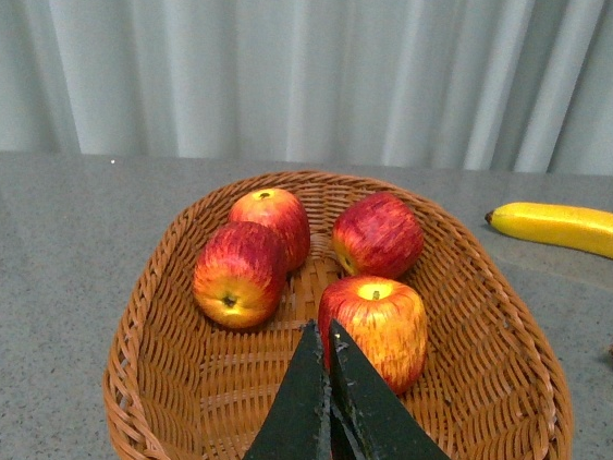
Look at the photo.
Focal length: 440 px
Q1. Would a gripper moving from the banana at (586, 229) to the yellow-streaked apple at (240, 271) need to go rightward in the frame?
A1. no

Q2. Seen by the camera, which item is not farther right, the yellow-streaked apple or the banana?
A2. the yellow-streaked apple

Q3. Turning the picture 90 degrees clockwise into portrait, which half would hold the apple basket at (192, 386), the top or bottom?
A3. top

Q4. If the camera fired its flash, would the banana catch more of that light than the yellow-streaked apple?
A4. no

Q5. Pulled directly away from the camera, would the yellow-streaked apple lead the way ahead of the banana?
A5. no

